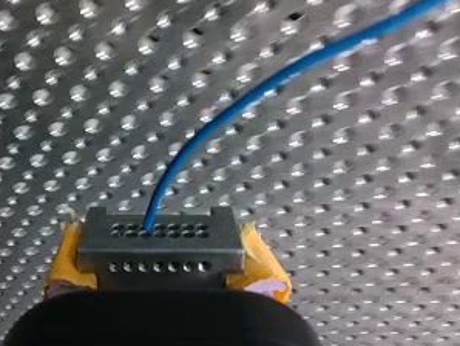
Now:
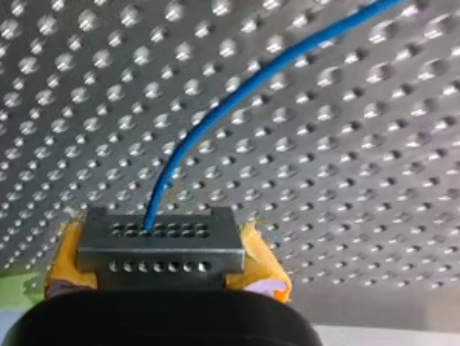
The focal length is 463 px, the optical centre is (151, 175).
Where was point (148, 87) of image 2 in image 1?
[0, 211]
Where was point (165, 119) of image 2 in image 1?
[19, 232]
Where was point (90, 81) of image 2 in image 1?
out of view
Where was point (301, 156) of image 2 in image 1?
hidden
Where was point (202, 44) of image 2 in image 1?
[29, 185]
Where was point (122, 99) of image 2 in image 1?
out of view
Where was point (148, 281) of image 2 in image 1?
on the gripper
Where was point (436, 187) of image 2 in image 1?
hidden
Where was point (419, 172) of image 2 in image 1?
hidden
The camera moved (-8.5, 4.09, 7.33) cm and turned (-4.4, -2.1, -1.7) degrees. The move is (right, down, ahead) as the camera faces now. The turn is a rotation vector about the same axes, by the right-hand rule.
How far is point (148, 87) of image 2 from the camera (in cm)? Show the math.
Match in image 1: (0, 211)
Lens distortion: small
Without the rotation = (0, 211) rotated by (4.4, 2.1, 1.7) degrees = (18, 171)
Parallax in x = 18 - 148 = -130 px
Pixels from centre = 18 - 151 = -133 px
Depth = (focal length * move right - pixels from centre * move ahead) / parallax = (463 * (-8.5) - (-133) * 7.33) / (-130) = (-3935.5 - (-974.89)) / (-130) = -2960.61 / (-130) = 22.8 cm
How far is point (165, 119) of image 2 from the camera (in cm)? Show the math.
Match in image 1: (19, 232)
Lens distortion: small
Without the rotation = (19, 232) rotated by (4.4, 2.1, 1.7) degrees = (37, 192)
Parallax in x = 37 - 165 = -128 px
Pixels from centre = 37 - 151 = -114 px
Depth = (focal length * move right - pixels from centre * move ahead) / parallax = (463 * (-8.5) - (-114) * 7.33) / (-128) = (-3935.5 - (-835.62)) / (-128) = -3099.88 / (-128) = 24.2 cm
